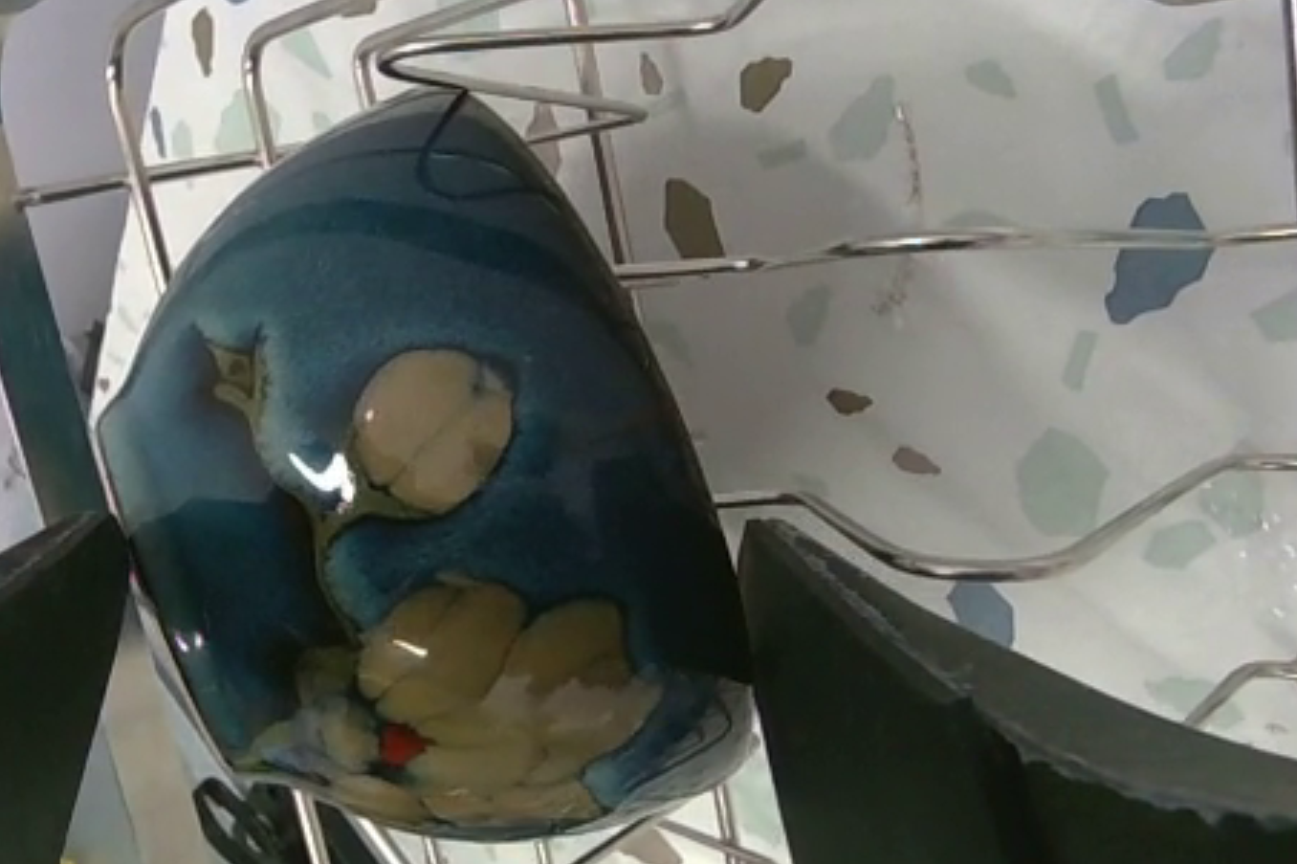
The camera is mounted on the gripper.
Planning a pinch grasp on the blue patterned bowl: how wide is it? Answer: Something like 6.5cm.
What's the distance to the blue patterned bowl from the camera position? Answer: It's 11.8cm away.
